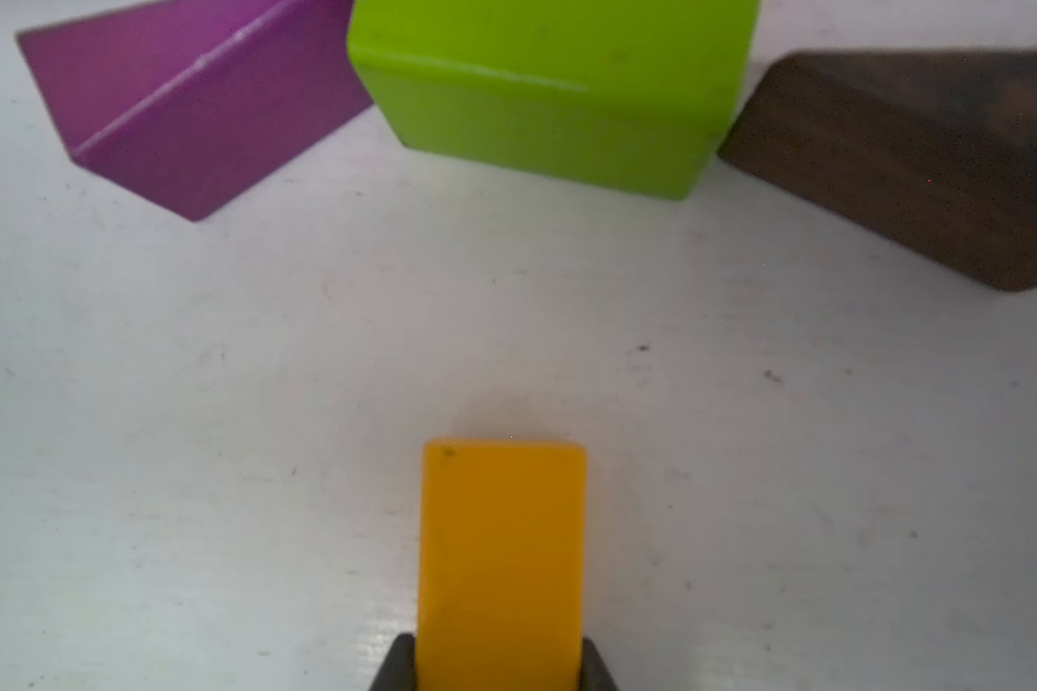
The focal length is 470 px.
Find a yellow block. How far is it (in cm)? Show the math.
Location: (500, 565)
Edges: (418, 628), (581, 633)
Size in the image = √((581 - 418)² + (633 - 628)²) = 163 px
Real size ≈ 2.7 cm
Depth = focal length × real size / size in the image = 470 × 2.7 / 163 = 7.8 cm
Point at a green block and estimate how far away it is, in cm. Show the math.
Location: (561, 75)
Edges: (366, 85), (740, 85)
Size in the image = 740 - 366 = 374 px
Real size ≈ 6.1 cm
Depth = focal length × real size / size in the image = 470 × 6.1 / 374 = 7.7 cm
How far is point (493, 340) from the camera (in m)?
0.101
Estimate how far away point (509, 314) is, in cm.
10.1
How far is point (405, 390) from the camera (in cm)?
10.4
